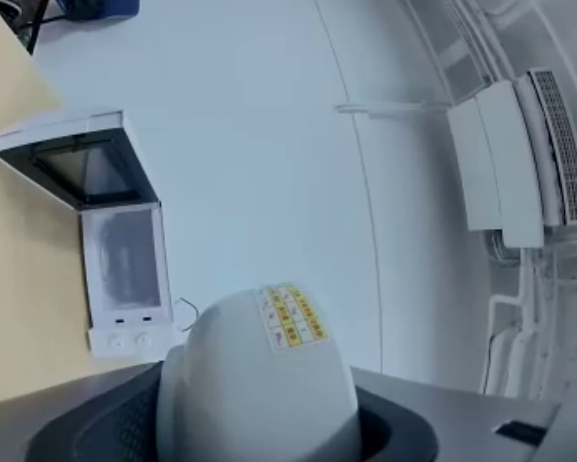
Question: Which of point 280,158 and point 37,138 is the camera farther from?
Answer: point 280,158

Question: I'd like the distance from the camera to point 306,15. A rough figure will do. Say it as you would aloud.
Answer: one hundred forty-nine centimetres

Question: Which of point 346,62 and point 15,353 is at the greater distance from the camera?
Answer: point 346,62

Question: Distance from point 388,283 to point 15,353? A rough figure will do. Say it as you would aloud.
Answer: one hundred sixty-nine centimetres

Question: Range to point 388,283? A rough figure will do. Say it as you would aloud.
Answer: one hundred fifty-five centimetres

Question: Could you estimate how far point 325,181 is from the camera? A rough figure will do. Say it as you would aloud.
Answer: one hundred forty-two centimetres

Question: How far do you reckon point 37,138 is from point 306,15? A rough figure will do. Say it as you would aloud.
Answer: one hundred ninety-three centimetres

